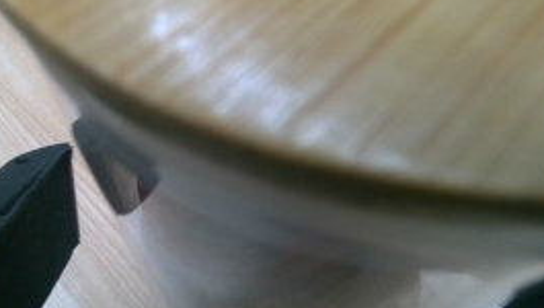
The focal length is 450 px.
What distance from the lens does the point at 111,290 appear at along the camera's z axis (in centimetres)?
16.1

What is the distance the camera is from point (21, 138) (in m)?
0.188

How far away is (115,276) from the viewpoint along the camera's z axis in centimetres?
16.3

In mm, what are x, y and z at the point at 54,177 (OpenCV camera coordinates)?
(-39, 4, 76)

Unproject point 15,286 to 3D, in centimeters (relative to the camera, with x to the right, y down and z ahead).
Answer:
(-3.9, 2.0, 6.4)

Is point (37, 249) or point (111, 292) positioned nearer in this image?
point (37, 249)

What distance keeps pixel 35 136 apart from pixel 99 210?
49 millimetres

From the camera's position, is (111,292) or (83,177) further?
(83,177)

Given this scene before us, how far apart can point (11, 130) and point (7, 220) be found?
5.94 inches

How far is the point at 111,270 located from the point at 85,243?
16mm

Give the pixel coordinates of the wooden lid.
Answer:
(358, 19)

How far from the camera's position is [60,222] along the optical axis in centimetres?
7.9

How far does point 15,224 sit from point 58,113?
0.148 m

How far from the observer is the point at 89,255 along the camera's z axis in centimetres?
16.6

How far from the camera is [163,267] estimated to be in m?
0.169

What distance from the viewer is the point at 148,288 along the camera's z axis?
0.163 metres

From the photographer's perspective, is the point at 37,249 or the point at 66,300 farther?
the point at 66,300

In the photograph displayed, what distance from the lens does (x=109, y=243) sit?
0.169m
